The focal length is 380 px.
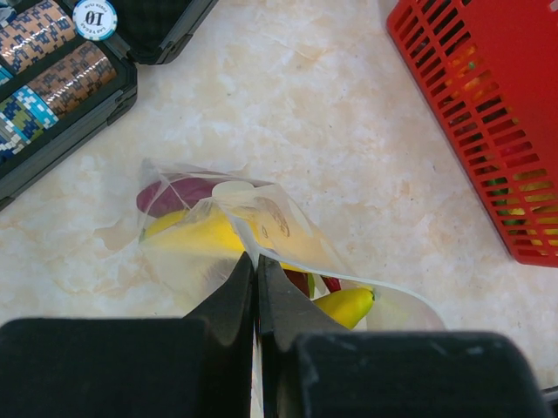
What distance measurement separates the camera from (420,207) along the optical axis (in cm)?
49.4

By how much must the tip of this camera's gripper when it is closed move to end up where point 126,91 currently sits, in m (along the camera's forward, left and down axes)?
(0.198, 0.136, -0.131)

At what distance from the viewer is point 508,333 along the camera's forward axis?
1.658 ft

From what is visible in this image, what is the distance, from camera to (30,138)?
30.8cm

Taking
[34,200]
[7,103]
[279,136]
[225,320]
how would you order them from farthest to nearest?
[279,136] → [34,200] → [7,103] → [225,320]

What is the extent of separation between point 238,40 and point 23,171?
279mm

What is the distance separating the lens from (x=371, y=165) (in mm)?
481

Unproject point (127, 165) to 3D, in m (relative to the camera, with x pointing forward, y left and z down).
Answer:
(0.383, 0.158, -0.045)

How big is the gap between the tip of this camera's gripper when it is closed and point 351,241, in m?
0.319

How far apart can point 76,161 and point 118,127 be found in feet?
0.180

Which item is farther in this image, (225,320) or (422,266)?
(422,266)

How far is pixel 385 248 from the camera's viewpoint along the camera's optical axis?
1.530ft

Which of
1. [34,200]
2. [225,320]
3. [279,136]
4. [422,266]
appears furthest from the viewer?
[422,266]

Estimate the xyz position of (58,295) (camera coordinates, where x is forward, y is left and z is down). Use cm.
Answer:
(34.2, 20.8, 8.2)

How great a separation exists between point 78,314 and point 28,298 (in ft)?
0.155

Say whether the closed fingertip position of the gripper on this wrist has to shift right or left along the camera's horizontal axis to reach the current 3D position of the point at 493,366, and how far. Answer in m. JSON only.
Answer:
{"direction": "right", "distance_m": 0.026}

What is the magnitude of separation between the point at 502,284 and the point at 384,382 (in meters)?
0.570

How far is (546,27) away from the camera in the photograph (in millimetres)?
350

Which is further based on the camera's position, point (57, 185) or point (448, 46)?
point (448, 46)

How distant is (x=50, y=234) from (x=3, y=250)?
41 mm

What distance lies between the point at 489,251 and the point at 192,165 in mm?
406

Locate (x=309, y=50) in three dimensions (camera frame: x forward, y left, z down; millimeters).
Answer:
(481, -38, -203)

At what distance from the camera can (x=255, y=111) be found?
1.448ft

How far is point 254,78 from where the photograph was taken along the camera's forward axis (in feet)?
1.471

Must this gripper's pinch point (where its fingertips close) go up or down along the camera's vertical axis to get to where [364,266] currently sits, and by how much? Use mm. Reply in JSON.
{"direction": "down", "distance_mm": 48}

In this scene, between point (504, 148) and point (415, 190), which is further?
point (415, 190)

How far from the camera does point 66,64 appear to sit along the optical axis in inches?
12.45
